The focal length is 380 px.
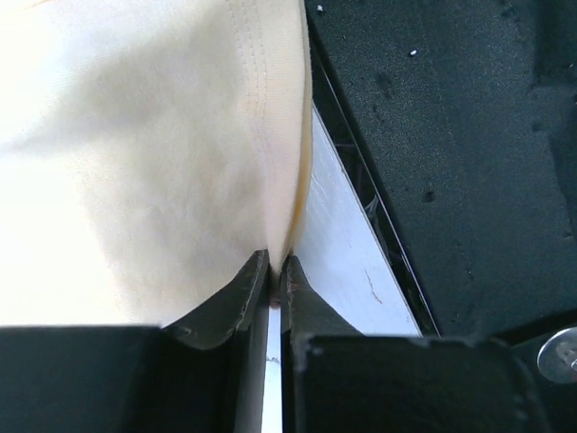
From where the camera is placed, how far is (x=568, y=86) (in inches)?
4.96

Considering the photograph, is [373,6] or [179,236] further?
[179,236]

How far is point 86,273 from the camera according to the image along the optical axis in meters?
0.154

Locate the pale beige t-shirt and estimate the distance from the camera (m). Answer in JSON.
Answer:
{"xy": [129, 159], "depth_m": 0.137}

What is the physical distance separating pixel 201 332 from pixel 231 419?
0.059 ft

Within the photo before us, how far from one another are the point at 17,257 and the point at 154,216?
2.45 inches

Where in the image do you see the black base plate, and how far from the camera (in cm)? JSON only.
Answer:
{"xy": [462, 178], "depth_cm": 13.8}

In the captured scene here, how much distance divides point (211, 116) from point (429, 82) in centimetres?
7.6

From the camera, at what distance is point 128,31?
0.121m

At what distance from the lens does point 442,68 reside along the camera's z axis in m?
0.125

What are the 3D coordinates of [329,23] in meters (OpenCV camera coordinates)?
(0.013, -0.062, 0.121)

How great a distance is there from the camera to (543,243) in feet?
0.479

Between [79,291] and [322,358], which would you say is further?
[79,291]

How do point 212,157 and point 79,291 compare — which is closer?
point 212,157

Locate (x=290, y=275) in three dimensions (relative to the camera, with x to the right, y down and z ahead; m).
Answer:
(0.001, 0.018, 0.116)

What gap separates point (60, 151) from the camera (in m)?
0.136

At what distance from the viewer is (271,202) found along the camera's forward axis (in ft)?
0.465

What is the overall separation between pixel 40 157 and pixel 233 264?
82mm

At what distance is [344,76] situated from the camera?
0.414 feet
